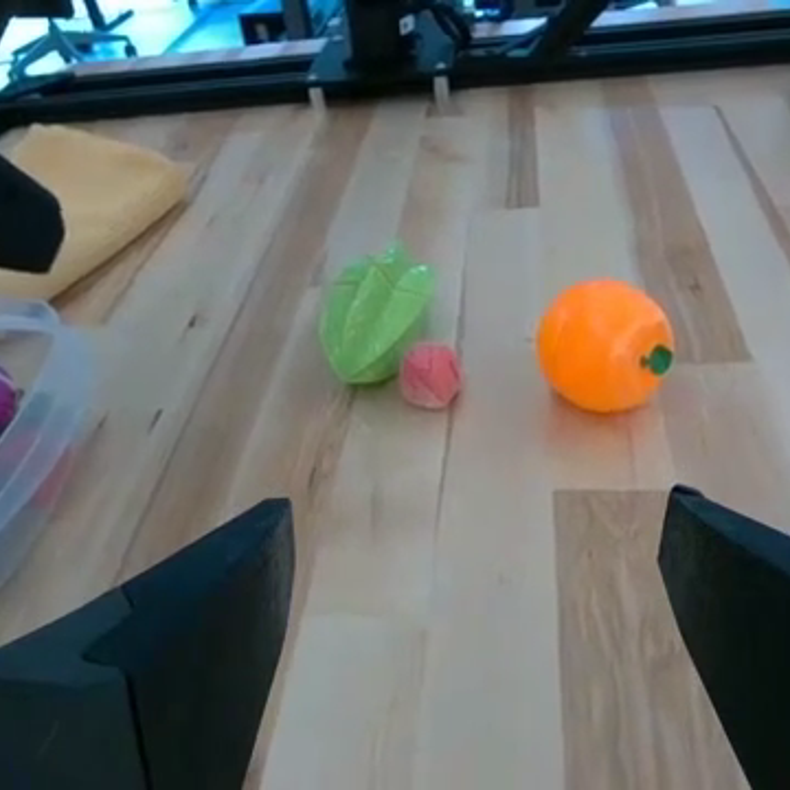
Prompt: Suppose the ball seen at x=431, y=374 exactly fills one box and the orange toy fruit seen at x=606, y=330 exactly fills another. Which box holds the orange toy fruit seen at x=606, y=330, the bigger box or the smaller box?
Options: the bigger box | the smaller box
Response: the bigger box

Prompt: With the photo rotated by two full turns, is the orange toy fruit seen at x=606, y=330 to the right or left of the ball?
Options: left | right
Response: right

Prompt: If the camera swivels sideways, in which direction, right or left, is the orange toy fruit seen at x=606, y=330 lost before it is ever centred?
Options: left | right
Response: left

Prompt: If a sorter got both items wrong, which would it have put in the 'small' bin: the orange toy fruit seen at x=606, y=330 or the ball?
Options: the orange toy fruit | the ball
Response: the orange toy fruit

